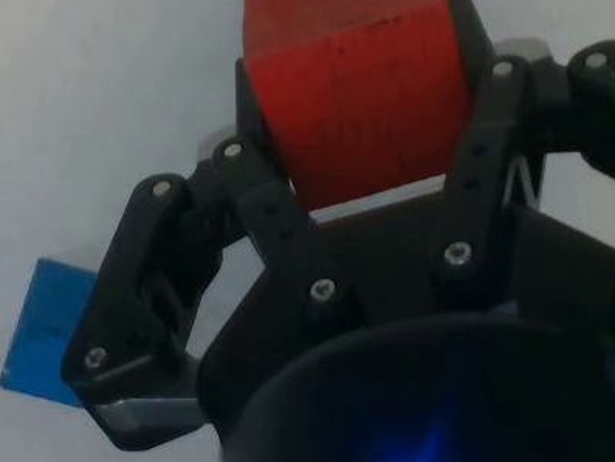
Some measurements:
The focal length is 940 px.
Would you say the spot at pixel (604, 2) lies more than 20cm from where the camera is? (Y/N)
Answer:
Y
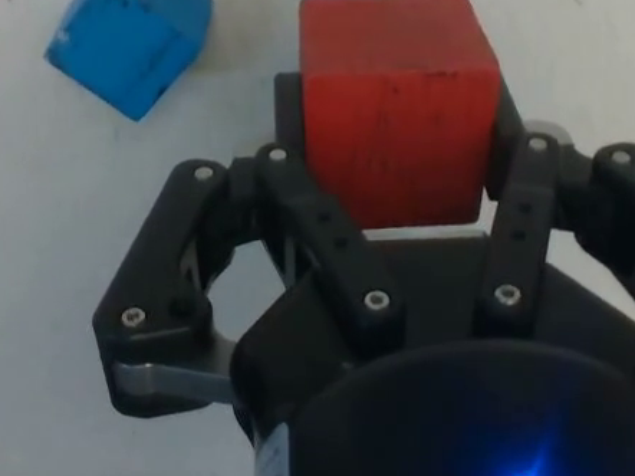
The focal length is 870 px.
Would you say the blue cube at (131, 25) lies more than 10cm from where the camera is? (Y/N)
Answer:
Y
